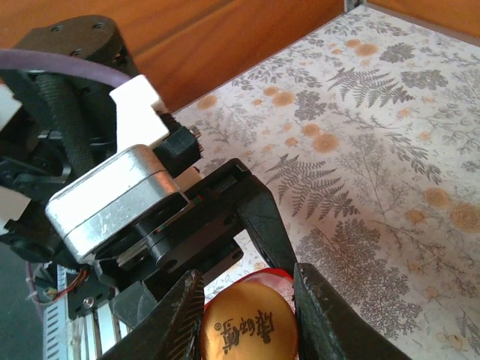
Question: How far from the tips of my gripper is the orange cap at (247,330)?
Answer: Around 1.8 cm

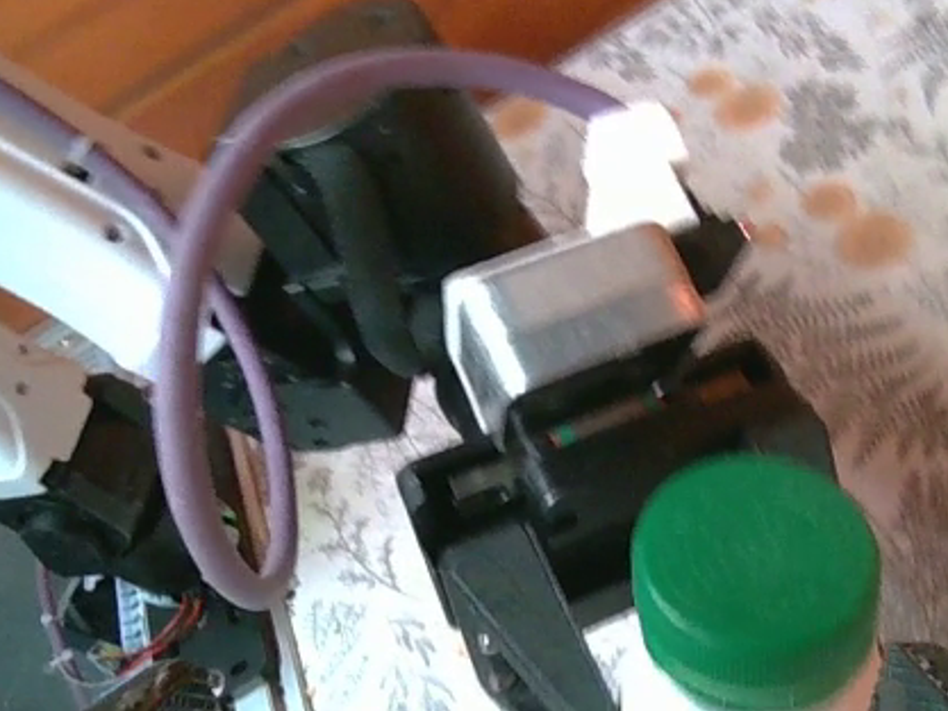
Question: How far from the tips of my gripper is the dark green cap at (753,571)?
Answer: Around 5.4 cm

